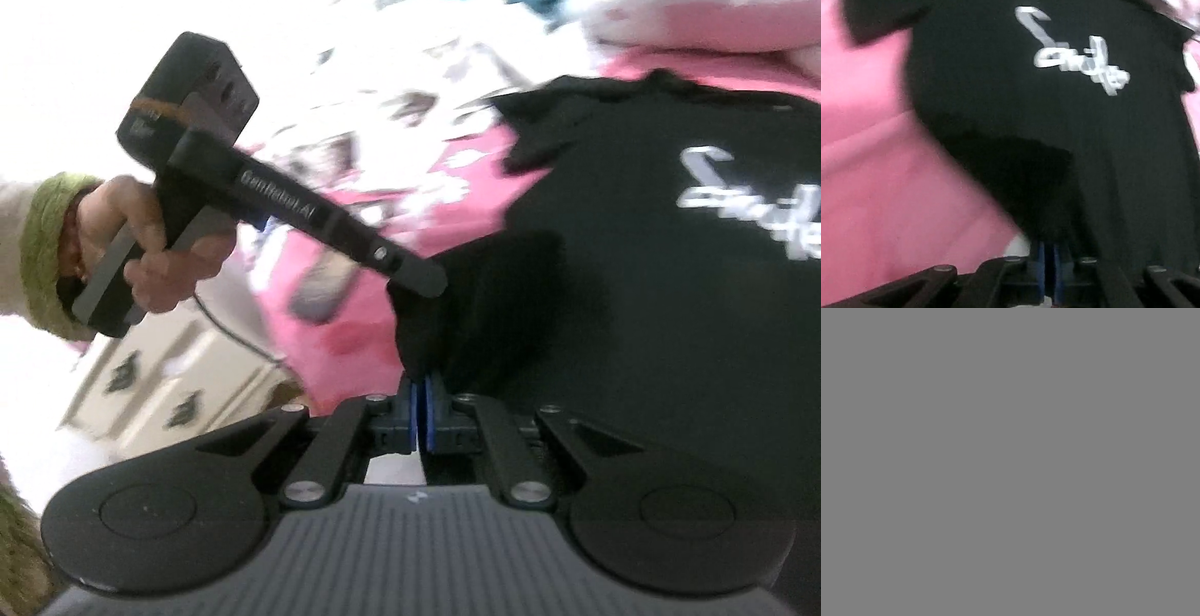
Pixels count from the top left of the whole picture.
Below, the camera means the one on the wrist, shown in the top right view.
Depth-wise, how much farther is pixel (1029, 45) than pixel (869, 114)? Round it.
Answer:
Pixel (1029, 45) is farther by 10 cm.
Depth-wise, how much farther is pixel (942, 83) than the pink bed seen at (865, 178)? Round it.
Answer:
Pixel (942, 83) is farther by 5 cm.
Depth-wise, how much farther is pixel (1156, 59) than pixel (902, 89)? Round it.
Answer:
Pixel (1156, 59) is farther by 23 cm.
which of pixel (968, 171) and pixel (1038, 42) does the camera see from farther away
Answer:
Farther: pixel (1038, 42)
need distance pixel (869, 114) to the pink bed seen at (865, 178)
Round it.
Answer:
My estimate is 5 cm.
